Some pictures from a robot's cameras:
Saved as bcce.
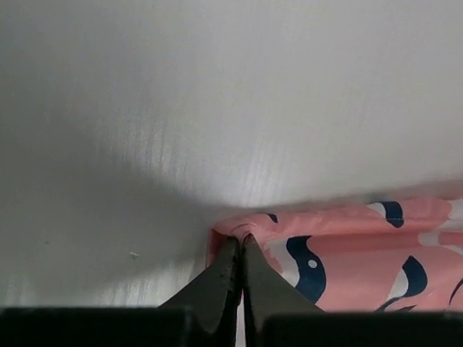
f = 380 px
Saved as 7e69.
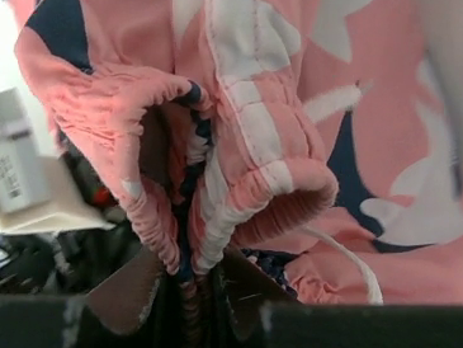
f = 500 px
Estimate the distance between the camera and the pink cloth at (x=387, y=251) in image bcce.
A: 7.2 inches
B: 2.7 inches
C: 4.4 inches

A

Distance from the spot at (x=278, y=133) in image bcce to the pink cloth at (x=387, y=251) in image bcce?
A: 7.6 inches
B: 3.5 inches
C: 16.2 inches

B

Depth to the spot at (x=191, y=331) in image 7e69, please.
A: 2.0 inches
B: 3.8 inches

B

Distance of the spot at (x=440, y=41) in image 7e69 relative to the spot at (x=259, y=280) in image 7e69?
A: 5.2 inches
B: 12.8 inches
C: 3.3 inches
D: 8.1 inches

D

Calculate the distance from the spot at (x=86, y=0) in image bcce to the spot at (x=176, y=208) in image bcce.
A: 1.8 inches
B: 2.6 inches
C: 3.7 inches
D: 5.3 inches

B

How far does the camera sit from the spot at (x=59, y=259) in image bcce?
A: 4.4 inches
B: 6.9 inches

A

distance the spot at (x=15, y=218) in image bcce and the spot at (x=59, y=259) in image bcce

0.7 inches

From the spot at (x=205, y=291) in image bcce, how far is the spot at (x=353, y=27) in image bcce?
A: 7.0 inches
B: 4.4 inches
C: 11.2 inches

B

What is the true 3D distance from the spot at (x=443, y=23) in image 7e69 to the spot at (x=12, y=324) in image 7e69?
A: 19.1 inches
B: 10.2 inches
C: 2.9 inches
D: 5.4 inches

B

